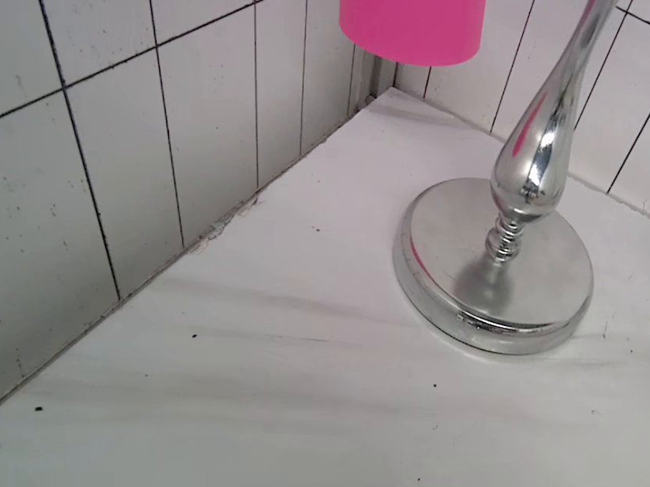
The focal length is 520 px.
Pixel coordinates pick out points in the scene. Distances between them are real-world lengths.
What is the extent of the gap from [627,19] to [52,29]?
403 millimetres

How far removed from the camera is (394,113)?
0.50 metres

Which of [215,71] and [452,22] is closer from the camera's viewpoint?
[452,22]

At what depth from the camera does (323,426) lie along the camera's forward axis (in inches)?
10.95

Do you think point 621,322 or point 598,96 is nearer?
point 621,322

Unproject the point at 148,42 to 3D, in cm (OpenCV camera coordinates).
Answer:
(-8.6, -9.8, 32.5)

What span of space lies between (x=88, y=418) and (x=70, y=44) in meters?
0.16

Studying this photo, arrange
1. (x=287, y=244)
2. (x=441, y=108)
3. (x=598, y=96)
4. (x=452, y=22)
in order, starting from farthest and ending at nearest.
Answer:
1. (x=441, y=108)
2. (x=598, y=96)
3. (x=287, y=244)
4. (x=452, y=22)

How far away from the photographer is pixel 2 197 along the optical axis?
295 mm

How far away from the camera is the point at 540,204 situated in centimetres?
30.7

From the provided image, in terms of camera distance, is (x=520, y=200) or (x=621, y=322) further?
(x=621, y=322)

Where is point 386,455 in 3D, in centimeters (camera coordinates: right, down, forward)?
(3.3, 10.4, 26.9)

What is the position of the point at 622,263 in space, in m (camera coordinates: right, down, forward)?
(0.246, 0.014, 0.388)

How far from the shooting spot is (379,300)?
1.119 feet

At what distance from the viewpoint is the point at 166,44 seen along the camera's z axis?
0.34 metres

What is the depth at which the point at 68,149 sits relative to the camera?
0.31m

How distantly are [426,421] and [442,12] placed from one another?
0.21 m

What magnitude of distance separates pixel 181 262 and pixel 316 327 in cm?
8.9

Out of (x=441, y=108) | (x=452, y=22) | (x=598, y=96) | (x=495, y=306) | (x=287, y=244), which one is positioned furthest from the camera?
(x=441, y=108)

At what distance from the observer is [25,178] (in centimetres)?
30.1

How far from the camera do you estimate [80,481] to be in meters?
0.26

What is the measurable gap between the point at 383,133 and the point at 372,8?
0.18 m

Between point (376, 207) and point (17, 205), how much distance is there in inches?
8.17
